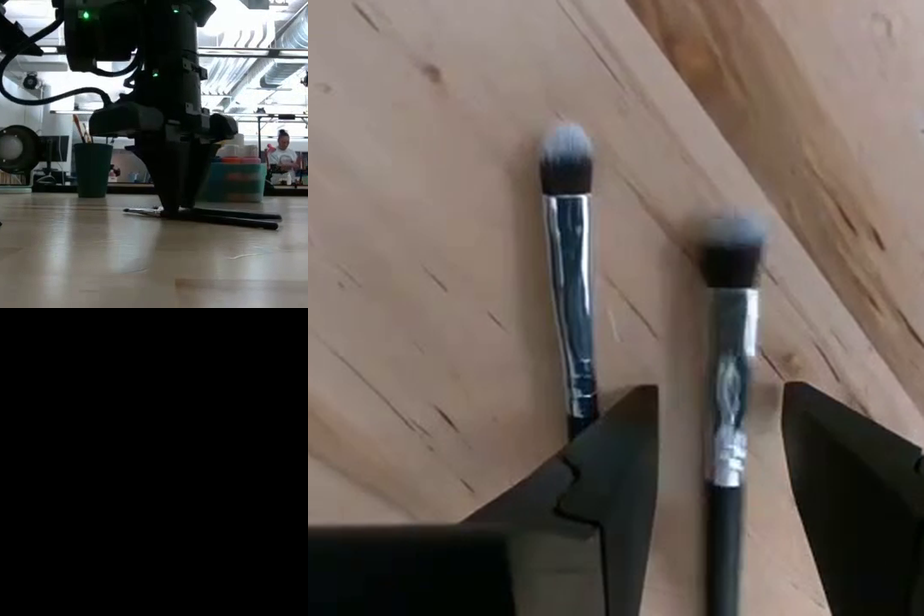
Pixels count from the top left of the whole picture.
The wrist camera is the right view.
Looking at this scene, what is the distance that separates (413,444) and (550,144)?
2.41 inches

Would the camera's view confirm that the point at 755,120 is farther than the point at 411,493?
No

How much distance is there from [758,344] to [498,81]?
0.206ft

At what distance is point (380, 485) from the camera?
0.111 m

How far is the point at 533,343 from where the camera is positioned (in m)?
0.101

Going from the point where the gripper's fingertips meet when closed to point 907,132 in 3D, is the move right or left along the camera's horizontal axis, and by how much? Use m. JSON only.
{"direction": "right", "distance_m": 0.027}

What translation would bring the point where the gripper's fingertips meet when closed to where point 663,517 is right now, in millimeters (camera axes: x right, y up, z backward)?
(-13, -25, -7)

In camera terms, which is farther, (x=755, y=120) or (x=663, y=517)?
(x=663, y=517)

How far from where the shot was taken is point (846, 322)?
0.330ft

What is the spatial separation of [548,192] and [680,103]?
0.084 feet

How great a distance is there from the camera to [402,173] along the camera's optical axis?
0.300ft

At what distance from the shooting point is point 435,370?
0.338 ft

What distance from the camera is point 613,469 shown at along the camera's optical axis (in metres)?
0.070

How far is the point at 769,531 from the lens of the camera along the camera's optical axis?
116mm

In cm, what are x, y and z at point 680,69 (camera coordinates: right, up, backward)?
(1.0, 3.8, -8.6)

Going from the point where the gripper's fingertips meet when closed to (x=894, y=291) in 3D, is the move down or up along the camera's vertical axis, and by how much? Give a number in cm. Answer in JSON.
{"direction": "up", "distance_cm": 2.1}

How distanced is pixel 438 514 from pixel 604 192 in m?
0.072

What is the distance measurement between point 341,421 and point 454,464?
0.070 feet

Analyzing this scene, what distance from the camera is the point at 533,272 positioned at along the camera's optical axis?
3.82 inches

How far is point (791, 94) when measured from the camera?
0.087 meters

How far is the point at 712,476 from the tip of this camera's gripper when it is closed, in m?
0.015

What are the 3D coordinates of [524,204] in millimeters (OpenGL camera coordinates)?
(-15, 17, -93)

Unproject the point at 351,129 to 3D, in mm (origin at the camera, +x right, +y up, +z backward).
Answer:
(-40, 27, -89)

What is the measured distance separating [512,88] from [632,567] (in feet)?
0.238

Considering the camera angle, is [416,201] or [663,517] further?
[663,517]
